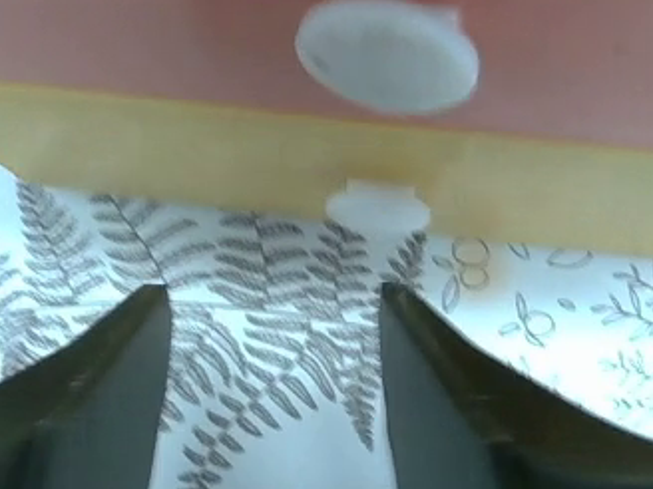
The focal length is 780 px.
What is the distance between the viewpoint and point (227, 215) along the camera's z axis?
20.6 centimetres

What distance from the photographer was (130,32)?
0.104 meters

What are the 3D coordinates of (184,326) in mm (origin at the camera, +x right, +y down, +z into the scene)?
(-37, 21, 200)

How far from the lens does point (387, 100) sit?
3.74 inches

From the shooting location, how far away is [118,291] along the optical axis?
202mm

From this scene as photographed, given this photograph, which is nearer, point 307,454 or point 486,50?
point 486,50

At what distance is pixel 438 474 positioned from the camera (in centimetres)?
9.8

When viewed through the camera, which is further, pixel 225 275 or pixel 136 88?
pixel 225 275

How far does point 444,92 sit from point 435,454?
0.045 m

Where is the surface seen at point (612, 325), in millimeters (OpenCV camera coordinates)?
(70, 20, 197)

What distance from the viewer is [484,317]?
0.198 m

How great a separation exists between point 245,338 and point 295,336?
0.013 meters

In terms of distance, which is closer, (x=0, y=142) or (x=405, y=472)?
(x=405, y=472)

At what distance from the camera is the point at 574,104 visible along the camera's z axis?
0.354 feet

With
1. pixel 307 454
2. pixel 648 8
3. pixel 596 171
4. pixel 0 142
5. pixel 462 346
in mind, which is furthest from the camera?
pixel 307 454

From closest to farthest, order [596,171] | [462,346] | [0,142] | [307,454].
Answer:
[462,346], [596,171], [0,142], [307,454]

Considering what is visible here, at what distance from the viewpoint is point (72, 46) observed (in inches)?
4.34

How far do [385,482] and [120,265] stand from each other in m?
0.086

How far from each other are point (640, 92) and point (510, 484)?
5.8cm

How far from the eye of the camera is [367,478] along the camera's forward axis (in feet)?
0.627

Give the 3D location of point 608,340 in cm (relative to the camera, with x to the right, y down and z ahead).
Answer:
(6.9, 2.3, 19.6)

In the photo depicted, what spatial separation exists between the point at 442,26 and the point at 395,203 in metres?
0.074

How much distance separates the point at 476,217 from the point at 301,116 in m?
0.066
